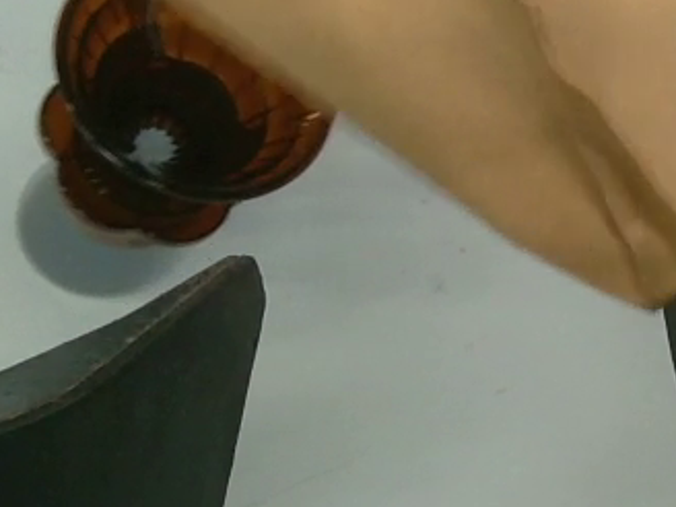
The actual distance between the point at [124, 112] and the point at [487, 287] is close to 0.315 m.
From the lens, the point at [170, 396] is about 0.113 m away.
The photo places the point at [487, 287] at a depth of 0.591 m.
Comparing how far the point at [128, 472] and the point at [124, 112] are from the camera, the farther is the point at [124, 112].
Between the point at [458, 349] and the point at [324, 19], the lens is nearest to the point at [324, 19].
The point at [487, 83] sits 0.115 m from the camera.
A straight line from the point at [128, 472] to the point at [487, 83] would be 0.069 m long.
